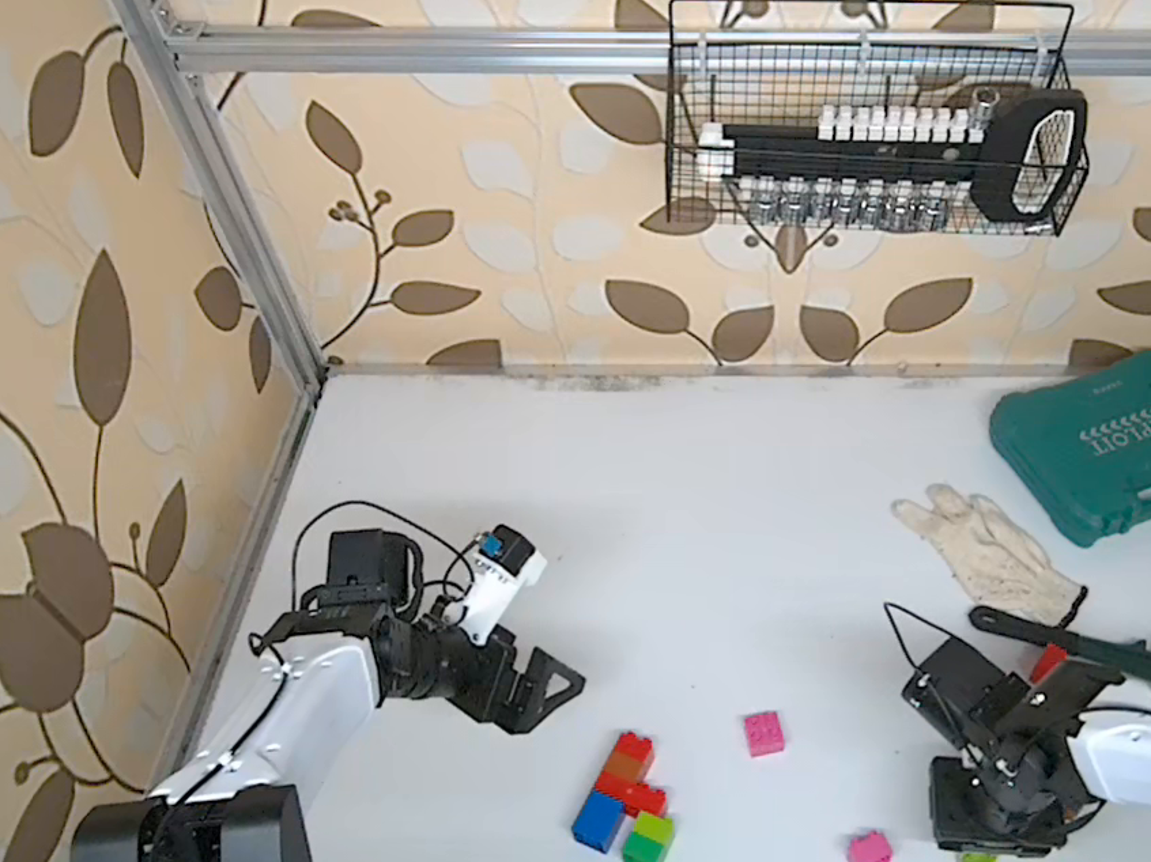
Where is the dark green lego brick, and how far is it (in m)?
(642, 853), 0.845 m
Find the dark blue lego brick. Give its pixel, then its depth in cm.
(599, 821), 87.9 cm
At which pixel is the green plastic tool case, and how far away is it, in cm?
(1104, 443), 109.0 cm
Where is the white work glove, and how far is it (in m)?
(993, 559), 1.045 m
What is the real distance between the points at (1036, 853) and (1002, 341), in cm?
64.7
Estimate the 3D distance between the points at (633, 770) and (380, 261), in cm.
64.6
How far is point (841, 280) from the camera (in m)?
1.152
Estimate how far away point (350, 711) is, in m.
0.602
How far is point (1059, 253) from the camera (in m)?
1.133
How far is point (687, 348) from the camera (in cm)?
124.5
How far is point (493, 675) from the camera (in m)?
0.782
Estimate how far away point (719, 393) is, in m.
1.218
